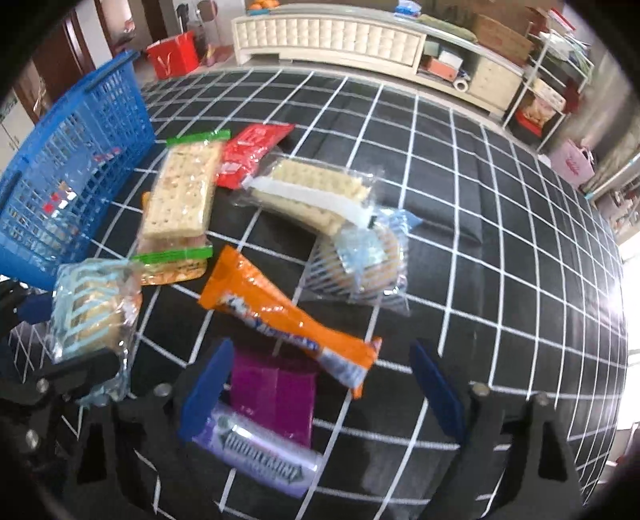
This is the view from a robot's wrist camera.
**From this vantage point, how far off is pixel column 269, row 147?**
18.7 cm.

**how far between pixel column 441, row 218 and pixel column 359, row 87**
21.3 cm.

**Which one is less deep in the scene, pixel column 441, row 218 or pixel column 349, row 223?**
Pixel column 349, row 223.

